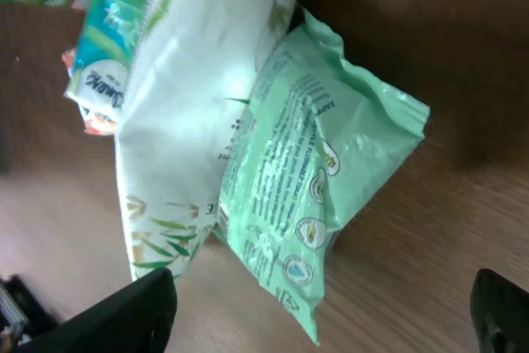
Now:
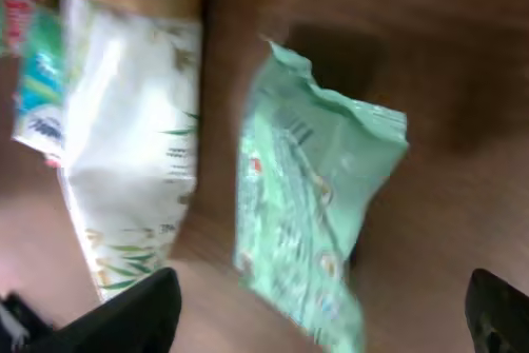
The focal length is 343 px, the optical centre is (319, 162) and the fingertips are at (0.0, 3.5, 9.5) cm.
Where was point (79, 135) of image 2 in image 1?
[143, 88]
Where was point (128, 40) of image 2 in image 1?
out of view
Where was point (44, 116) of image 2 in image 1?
[103, 73]
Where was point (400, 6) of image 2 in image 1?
out of view
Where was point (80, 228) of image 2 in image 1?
[123, 194]
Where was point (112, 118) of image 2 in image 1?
[183, 73]
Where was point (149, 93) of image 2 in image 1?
[231, 49]
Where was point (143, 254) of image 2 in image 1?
[185, 234]
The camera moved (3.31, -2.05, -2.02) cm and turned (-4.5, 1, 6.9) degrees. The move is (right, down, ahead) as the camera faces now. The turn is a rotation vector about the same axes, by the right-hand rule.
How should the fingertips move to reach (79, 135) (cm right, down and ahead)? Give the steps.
In image 1: (143, 88)
Lens distortion: small
Without the rotation = (143, 88) rotated by (4.5, -1, -6.9) degrees = (123, 81)
Disparity in y = 81 - 135 = -54 px
Pixels from centre = 81 - 162 = -81 px
Depth = (focal length × move down - pixels from centre × move ahead) / disparity = (343 × (-2.05) - (-81) × (-2.02)) / (-54) = (-703.15 - 163.62) / (-54) = -866.77 / (-54) = 16.1 cm
Right of the camera = (x - centre x) × depth / focal length = (79 - 319) × 16.1 / 343 = -11.3 cm
Down from the camera = (y - centre y) × depth / focal length = (135 - 162) × 16.1 / 343 = -1.3 cm
From the fingertips = (right, down, depth) - fingertips = (-11.3, -1.3, 16.1) - (0.0, 3.5, 9.5) = (-11.3, -4.8, 6.6) cm
Is that point where the fingertips would close? no
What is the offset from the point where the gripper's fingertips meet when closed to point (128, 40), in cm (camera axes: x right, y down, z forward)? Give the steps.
In image 1: out of view, so can't triangulate
Depth by eye ≈ 13.8 cm
Right of the camera = (x - centre x) × depth / focal length = (128 - 319) × 13.8 / 343 = -7.7 cm
Down from the camera = (y - centre y) × depth / focal length = (40 - 162) × 13.8 / 343 = -4.9 cm
From the fingertips = (right, down, depth) - fingertips = (-7.7, -4.9, 13.8) - (0.0, 3.5, 9.5) = (-7.7, -8.4, 4.3) cm
Is that point where the fingertips would close? no
